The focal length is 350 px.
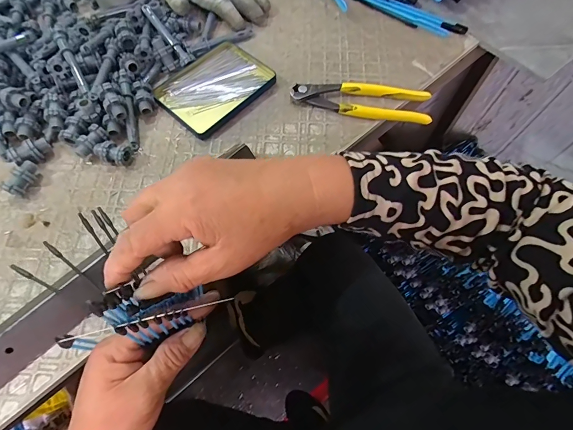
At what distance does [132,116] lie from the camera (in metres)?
0.40

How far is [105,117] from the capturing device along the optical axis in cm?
39.1

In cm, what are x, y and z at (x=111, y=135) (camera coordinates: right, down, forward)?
(-19.9, -9.0, 39.6)

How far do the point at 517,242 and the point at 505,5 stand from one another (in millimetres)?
442

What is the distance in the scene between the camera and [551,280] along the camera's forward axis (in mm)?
219

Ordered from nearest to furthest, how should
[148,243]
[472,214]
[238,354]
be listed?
[148,243] < [472,214] < [238,354]

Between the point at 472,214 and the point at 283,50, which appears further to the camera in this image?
the point at 283,50

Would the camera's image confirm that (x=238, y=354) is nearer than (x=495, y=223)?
No

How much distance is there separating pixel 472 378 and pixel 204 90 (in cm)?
85.8

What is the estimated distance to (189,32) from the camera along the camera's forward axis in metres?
0.47

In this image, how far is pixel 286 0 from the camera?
1.658 ft

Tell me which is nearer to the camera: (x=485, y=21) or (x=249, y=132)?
(x=249, y=132)

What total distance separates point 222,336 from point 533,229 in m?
0.94

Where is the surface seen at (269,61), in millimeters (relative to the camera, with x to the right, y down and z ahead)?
(-23, -203, 459)

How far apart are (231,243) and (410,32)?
17.09 inches

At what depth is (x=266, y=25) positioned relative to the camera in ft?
1.59

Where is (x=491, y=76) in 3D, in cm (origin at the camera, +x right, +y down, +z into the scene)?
(41.6, -28.1, 70.7)

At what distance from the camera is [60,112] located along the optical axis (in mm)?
387

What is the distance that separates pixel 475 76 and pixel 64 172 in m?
0.72

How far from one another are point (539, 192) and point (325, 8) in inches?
15.67

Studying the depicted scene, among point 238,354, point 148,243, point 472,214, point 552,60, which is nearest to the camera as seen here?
point 148,243

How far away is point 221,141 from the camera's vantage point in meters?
0.41

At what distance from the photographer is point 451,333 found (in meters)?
0.78
